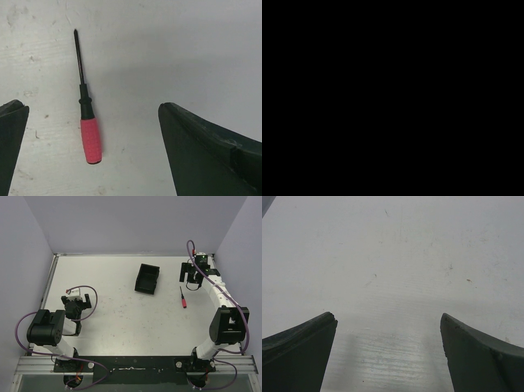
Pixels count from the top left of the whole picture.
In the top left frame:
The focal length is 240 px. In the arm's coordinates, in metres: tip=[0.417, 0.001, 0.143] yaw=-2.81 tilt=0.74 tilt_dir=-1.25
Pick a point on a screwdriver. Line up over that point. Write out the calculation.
Screwdriver: at (85, 100)
Going straight down, the gripper lands at: (92, 75)
Gap right in the picture ≈ -0.009 m
Gap up in the picture ≈ -0.030 m
Picture right, in the arm's axes = (cos(yaw), sin(yaw)) = (cos(-2.81), sin(-2.81)) = (-0.946, -0.326)
Picture up, in the arm's axes = (-sin(yaw), cos(yaw)) = (0.326, -0.946)
Move = gap right × picture right + gap up × picture up = -0.009 × (-0.946, -0.326) + (-0.030) × (0.326, -0.946) = (-0.001, 0.031) m
New position = tip + move = (0.417, 0.001) + (-0.001, 0.031) = (0.416, 0.032) m
Distance to move = √((-0.001)² + 0.031²) = 0.031 m
Lined up before the move (within 0.02 m)? 0.031 ≥ 0.02, so no
